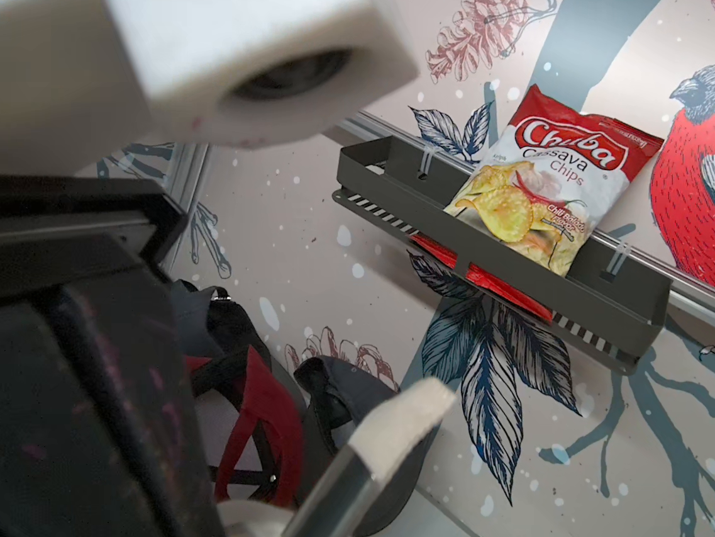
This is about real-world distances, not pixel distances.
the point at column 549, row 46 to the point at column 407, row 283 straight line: 15 inches.
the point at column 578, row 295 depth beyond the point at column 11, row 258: 12 inches.
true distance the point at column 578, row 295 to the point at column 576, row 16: 15 inches.
